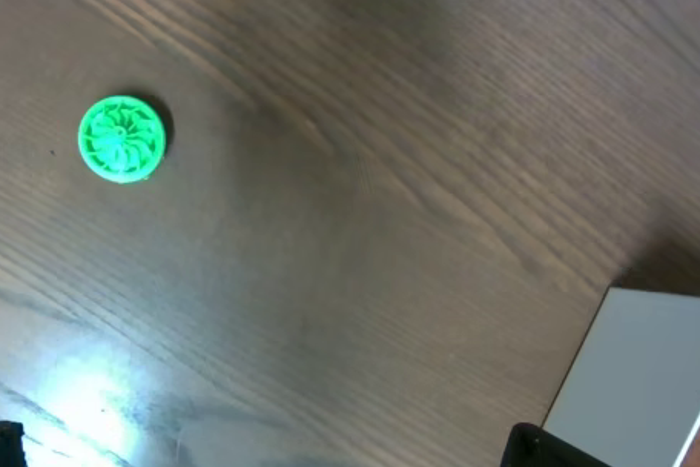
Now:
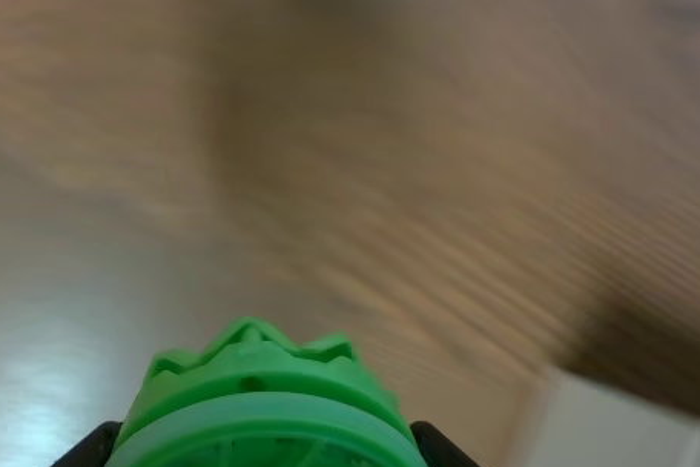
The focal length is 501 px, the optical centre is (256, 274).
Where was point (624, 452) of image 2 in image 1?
[667, 326]
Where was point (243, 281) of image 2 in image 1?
[358, 182]
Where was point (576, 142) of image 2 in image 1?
[633, 94]
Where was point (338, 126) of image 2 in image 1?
[440, 66]
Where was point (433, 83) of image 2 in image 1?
[517, 38]
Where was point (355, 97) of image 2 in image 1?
[455, 44]
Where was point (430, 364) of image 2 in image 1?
[502, 267]
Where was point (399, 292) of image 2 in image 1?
[481, 204]
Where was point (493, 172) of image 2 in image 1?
[562, 113]
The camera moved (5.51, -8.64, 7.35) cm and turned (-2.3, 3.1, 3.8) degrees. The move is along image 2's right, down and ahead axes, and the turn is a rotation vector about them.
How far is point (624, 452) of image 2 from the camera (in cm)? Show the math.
Match in image 1: (667, 326)
Lens distortion: small
With the camera's turn undone = (667, 326) rotated by (2.3, -3.1, -3.8) degrees = (624, 279)
Parallax in y = 279 − 452 = -173 px
Pixels from centre = 279 − 274 = 5 px
Depth = (focal length × move down − pixels from centre × move ahead) / parallax = (501 × (-8.64) − 5 × 7.35) / (-173) = (-4328.64 − 36.75) / (-173) = -4365.39 / (-173) = 25.2 cm
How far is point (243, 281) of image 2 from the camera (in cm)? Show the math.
Match in image 1: (358, 182)
Lens distortion: small
With the camera's turn undone = (358, 182) rotated by (2.3, -3.1, -3.8) degrees = (324, 156)
Parallax in y = 156 − 281 = -125 px
Pixels from centre = 156 − 274 = -118 px
Depth = (focal length × move down − pixels from centre × move ahead) / parallax = (501 × (-8.64) − (-118) × 7.35) / (-125) = (-4328.64 − (-867.3)) / (-125) = -3461.34 / (-125) = 27.7 cm
